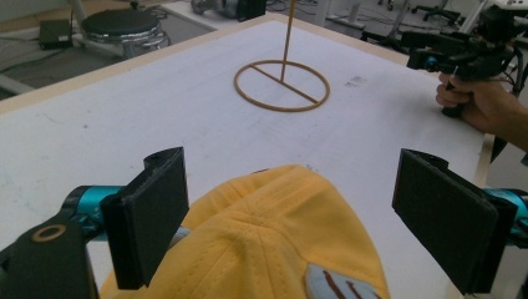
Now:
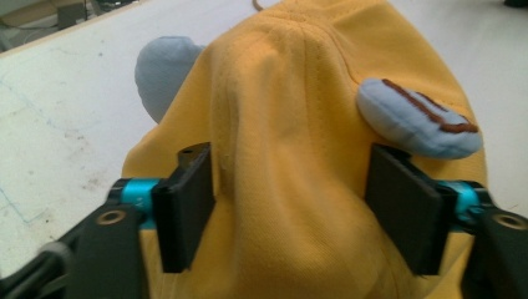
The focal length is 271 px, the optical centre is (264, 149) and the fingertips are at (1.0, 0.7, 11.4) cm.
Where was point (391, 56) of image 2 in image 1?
[329, 231]
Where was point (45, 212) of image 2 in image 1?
out of view
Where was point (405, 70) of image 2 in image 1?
[338, 242]
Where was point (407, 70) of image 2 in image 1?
[340, 242]
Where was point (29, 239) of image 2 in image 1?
out of view
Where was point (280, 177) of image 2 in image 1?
out of view
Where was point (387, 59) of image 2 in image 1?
[326, 234]
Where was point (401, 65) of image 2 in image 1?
[336, 238]
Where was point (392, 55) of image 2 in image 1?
[330, 230]
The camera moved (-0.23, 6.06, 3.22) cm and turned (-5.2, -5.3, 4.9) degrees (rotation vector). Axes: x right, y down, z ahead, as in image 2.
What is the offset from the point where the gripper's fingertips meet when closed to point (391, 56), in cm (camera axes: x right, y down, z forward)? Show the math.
In image 1: (329, 231)
Lens distortion: small
Without the rotation = (329, 231) rotated by (5.2, 5.3, -4.9) degrees = (360, 200)
Shift in y = 200 - 56 = 144 px
Pixels from centre = 200 - 149 = 51 px
Depth = (focal length * move down - pixels from centre * move ahead) / shift = (271 * 6.06 - 51 * 3.22) / 144 = (1642.26 - 164.22) / 144 = 1478.04 / 144 = 10.3 cm
Right of the camera = (x - centre x) * depth / focal length = (391 - 264) * 10.3 / 271 = 4.8 cm
Down from the camera = (y - centre y) * depth / focal length = (56 - 149) * 10.3 / 271 = -3.5 cm
Offset = (right, down, depth) - fingertips = (4.8, -3.5, 10.3) - (1.0, 0.7, 11.4) = (3.8, -4.2, -1.1) cm
Is that point where the fingertips would close? no
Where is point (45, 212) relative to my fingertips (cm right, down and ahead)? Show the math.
In image 1: out of view, so can't triangulate
Depth by eye ≈ 17.8 cm
Right of the camera = (x - centre x) * depth / focal length = (45 - 264) * 17.8 / 271 = -14.4 cm
Down from the camera = (y - centre y) * depth / focal length = (212 - 149) * 17.8 / 271 = 4.1 cm
Offset = (right, down, depth) - fingertips = (-14.4, 4.1, 17.8) - (1.0, 0.7, 11.4) = (-15.4, 3.4, 6.4) cm
Is that point where the fingertips would close? no
